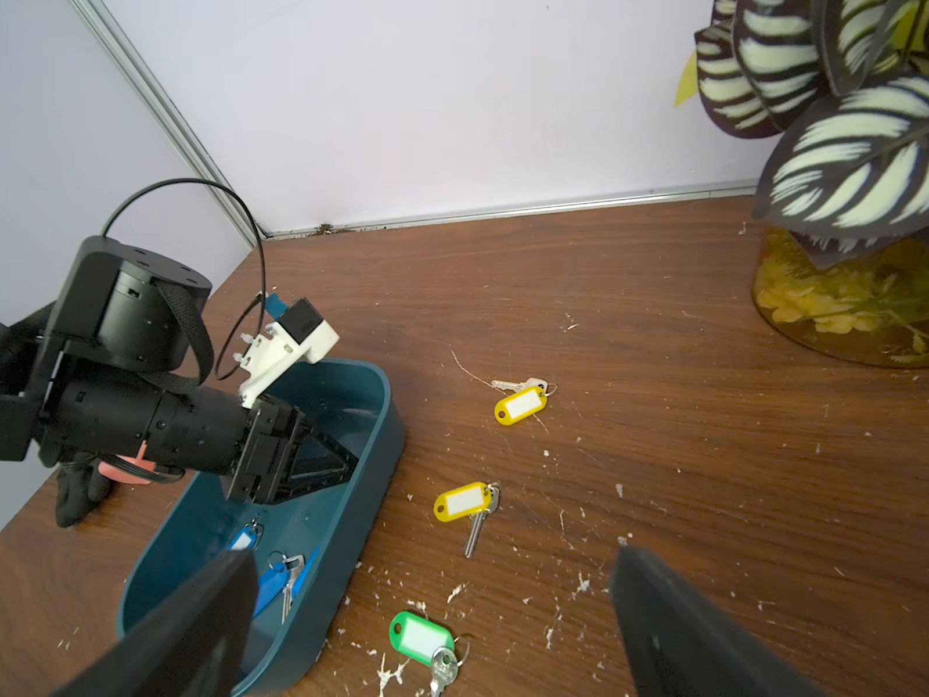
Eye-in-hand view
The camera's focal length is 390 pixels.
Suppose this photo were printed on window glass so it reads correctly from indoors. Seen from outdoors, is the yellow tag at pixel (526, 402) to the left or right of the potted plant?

right

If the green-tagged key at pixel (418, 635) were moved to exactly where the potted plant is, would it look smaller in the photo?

no

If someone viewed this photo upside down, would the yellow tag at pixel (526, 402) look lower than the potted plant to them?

no

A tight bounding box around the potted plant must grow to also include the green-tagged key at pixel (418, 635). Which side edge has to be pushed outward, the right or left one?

left

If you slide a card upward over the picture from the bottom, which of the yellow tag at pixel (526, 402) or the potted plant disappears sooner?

the yellow tag

